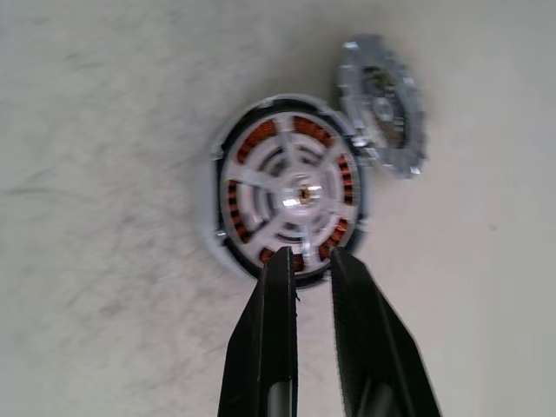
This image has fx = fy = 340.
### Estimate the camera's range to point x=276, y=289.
7.8 cm

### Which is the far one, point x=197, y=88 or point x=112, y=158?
point x=197, y=88

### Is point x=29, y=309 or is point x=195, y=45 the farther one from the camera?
point x=195, y=45

